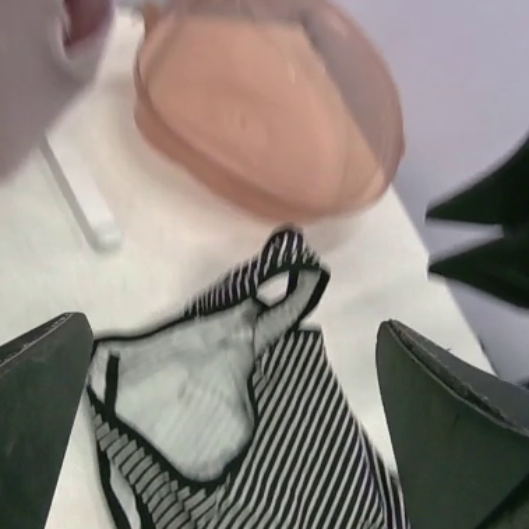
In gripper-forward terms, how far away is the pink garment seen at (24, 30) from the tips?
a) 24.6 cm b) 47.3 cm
a)
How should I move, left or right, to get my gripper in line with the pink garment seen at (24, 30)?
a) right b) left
b)
